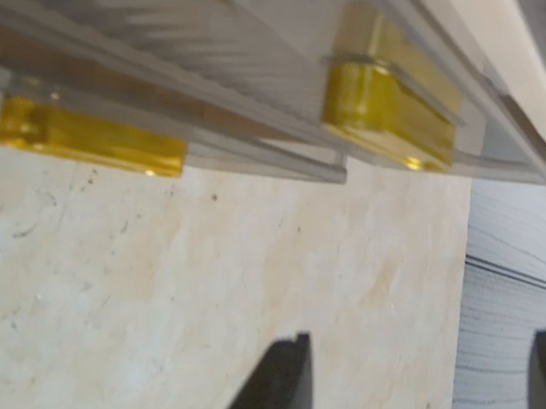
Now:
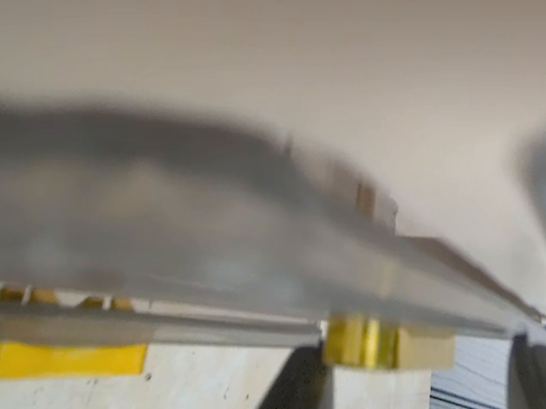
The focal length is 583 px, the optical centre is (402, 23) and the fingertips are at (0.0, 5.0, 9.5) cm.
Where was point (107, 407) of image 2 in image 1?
[181, 216]
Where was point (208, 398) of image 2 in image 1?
[266, 224]
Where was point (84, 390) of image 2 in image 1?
[162, 198]
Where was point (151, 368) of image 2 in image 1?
[217, 191]
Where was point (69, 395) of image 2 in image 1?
[150, 200]
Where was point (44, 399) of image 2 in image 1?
[130, 200]
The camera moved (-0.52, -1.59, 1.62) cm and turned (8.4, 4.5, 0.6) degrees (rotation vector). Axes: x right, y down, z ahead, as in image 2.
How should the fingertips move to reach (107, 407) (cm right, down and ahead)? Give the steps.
Same point in image 1: (181, 216)
Lens distortion: small, but non-square pixels can throw off triangulation
Estimated depth ≈ 20.6 cm
Right of the camera ≈ -10.5 cm
Down from the camera ≈ 12.7 cm
Offset = (right, down, depth) − fingertips = (-10.5, 12.7, 20.6) − (0.0, 5.0, 9.5) = (-10.5, 7.7, 11.1) cm
Between the fingers? no
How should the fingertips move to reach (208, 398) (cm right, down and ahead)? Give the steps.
Same point in image 1: (266, 224)
Lens distortion: small, but non-square pixels can throw off triangulation
Estimated depth ≈ 26.3 cm
Right of the camera ≈ -8.8 cm
Down from the camera ≈ 15.8 cm
Offset = (right, down, depth) − fingertips = (-8.8, 15.8, 26.3) − (0.0, 5.0, 9.5) = (-8.8, 10.8, 16.8) cm
Between the fingers? no
